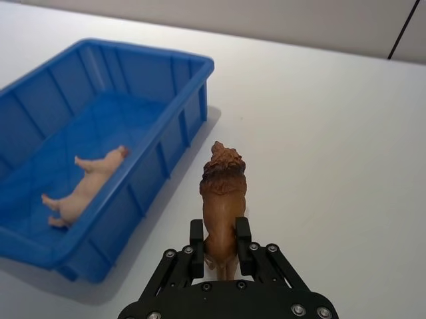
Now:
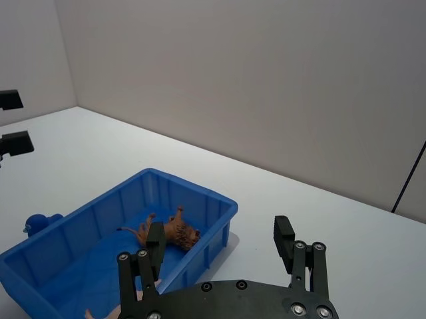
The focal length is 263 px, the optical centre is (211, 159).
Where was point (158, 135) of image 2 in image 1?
[97, 17]
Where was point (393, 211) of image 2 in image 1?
[389, 57]
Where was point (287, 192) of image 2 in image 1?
[269, 55]
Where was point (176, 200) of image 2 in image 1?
[133, 77]
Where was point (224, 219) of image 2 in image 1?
[197, 80]
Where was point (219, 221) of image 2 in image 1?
[191, 83]
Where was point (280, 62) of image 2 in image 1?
out of view
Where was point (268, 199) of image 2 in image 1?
[247, 66]
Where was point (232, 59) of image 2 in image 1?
out of view
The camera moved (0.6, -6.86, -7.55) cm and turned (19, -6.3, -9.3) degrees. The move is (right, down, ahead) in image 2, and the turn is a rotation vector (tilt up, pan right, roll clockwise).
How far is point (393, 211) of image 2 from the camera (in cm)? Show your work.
Same point in image 1: (389, 57)
Lens distortion: small
With the camera's turn undone = (389, 57) rotated by (-19, 6.3, 9.3) degrees = (431, 177)
Disparity in x = 431 − 393 = 38 px
Pixels from centre = 431 − 211 = 220 px
Depth = (focal length × move right − pixels from centre × move ahead) / disparity = (263 × 0.6 − 220 × (-7.55)) / 38 = (157.8 − (-1661)) / 38 = 1818.8 / 38 = 47.9 cm
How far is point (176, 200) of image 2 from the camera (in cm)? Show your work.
Same point in image 1: (133, 77)
Lens distortion: small
With the camera's turn undone = (133, 77) rotated by (-19, 6.3, 9.3) degrees = (173, 159)
Disparity in y = 159 − 200 = -41 px
Pixels from centre = 159 − 159 = 0 px
Depth = (focal length × move down − pixels from centre × move ahead) / disparity = (263 × (-6.86) − 0 × (-7.55)) / (-41) = (-1804.18 − 0) / (-41) = -1804.18 / (-41) = 44.0 cm
